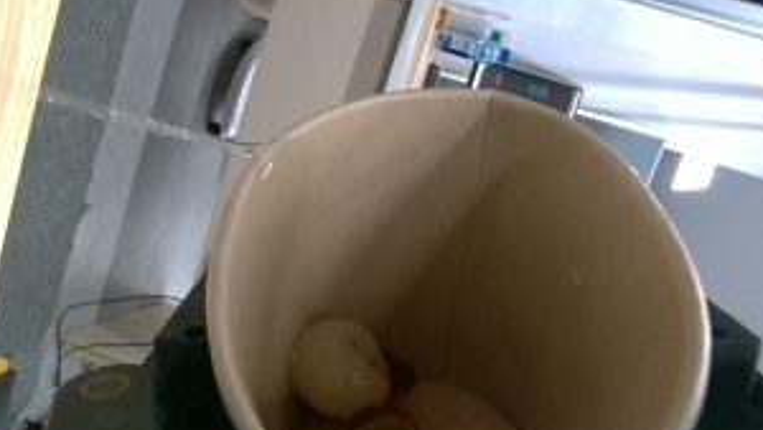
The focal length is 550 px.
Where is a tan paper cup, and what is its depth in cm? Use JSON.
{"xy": [438, 217], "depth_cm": 12.2}
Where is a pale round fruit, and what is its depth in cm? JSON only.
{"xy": [336, 365], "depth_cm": 10.9}
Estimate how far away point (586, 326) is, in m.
0.096
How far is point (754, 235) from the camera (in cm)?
216.3
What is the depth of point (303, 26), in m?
1.429
